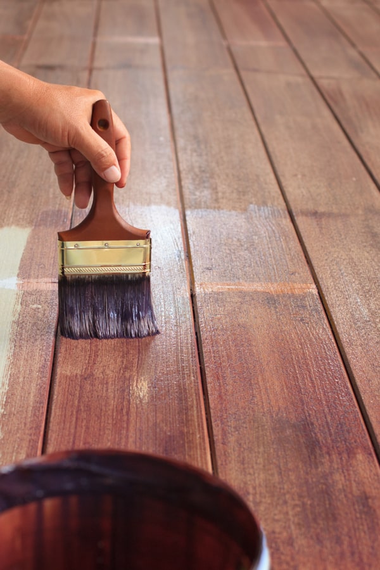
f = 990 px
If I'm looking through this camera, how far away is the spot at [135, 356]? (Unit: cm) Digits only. 105.6
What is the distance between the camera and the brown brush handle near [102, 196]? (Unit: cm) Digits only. 105.8
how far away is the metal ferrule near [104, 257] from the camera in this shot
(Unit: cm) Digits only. 106.0
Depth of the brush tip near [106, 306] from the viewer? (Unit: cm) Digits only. 107.9
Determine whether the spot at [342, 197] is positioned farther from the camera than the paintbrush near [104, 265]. yep
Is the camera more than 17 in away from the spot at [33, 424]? yep
